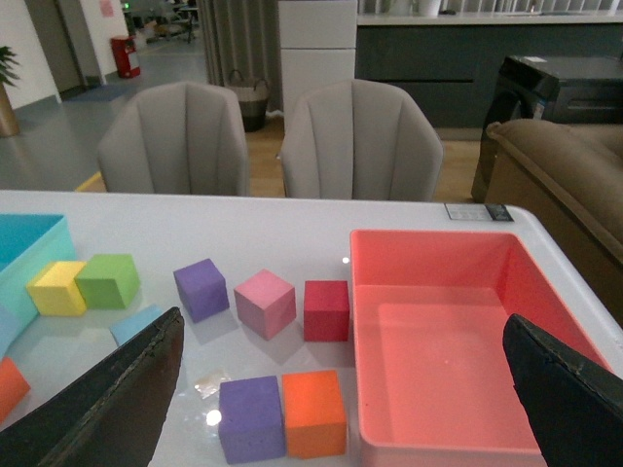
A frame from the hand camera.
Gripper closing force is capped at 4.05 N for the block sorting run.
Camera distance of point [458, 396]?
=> 18.1 inches
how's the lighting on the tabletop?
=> bright and even
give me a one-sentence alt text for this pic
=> Colored blocks sit on a white table between two bins, with dark gripper fingers in the foreground and chairs behind.
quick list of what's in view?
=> colored blocks, two bins, white table, grey chairs, printed strip, gripper fingers, cabinets
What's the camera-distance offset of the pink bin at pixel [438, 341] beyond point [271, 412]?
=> 5.9 inches
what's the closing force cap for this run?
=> The gripper closing force is capped at 4.05 N.
